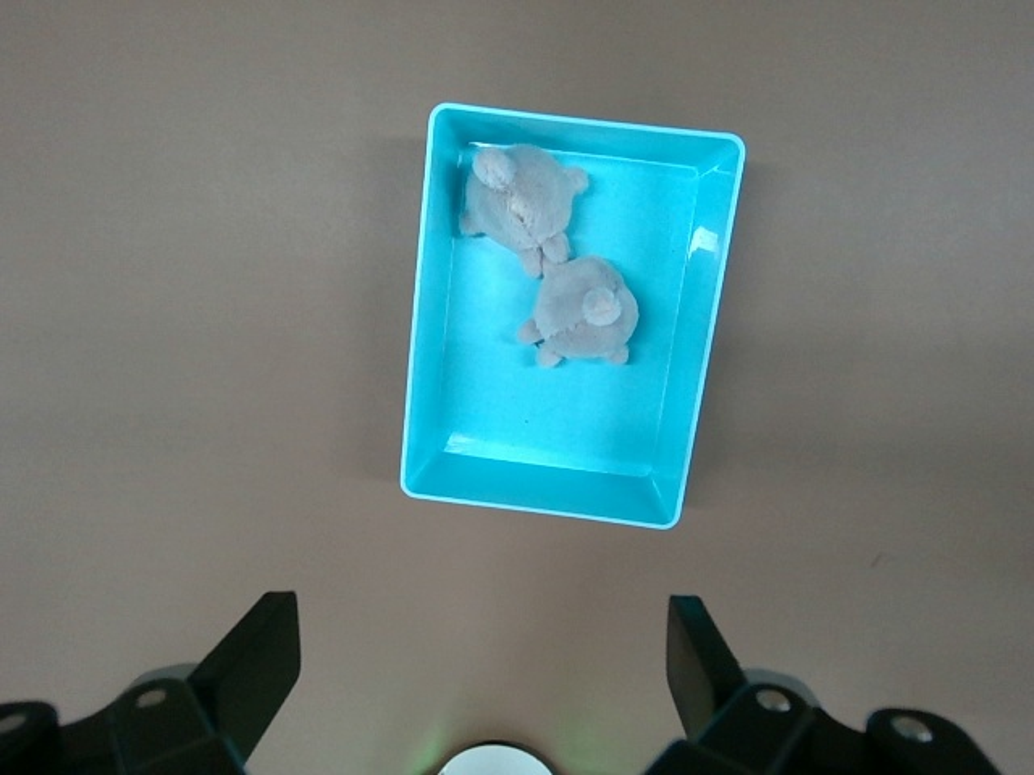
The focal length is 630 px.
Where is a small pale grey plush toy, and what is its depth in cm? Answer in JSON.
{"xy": [522, 192], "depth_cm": 50.9}
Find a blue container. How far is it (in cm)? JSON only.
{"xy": [587, 439], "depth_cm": 62.7}
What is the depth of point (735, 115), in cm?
55.6
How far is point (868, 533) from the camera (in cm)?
63.3
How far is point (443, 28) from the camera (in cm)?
55.3
